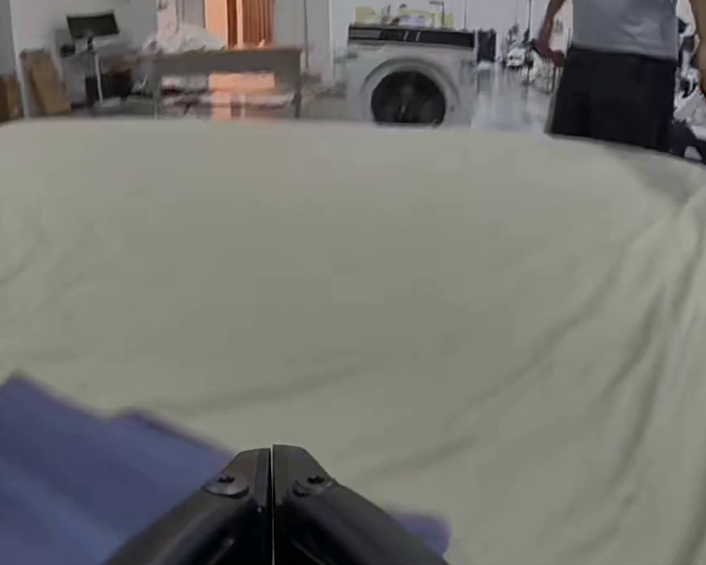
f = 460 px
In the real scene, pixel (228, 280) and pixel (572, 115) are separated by 1.260 m, point to point.
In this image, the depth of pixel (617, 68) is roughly 1.088 m.
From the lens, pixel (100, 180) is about 0.632 m away.
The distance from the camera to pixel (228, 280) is 0.392 m.
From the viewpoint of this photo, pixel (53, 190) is 0.582 m away.
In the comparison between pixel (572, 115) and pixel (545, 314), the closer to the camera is pixel (545, 314).
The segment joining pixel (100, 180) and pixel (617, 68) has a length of 1.305 m.
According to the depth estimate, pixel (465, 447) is 0.250 m from the camera.
